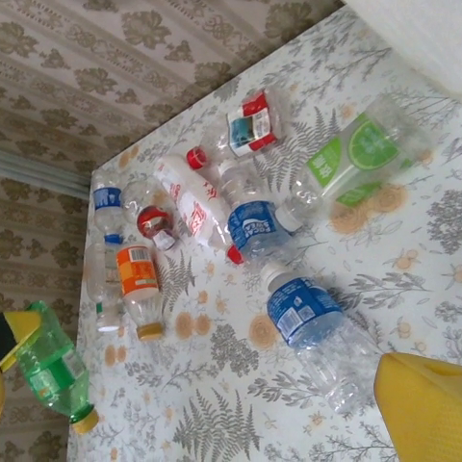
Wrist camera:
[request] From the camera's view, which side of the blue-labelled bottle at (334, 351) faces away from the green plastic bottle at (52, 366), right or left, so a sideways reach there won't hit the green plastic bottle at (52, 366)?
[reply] right
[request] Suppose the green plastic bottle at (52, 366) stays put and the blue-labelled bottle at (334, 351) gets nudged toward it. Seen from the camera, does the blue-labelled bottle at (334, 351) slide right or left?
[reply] left
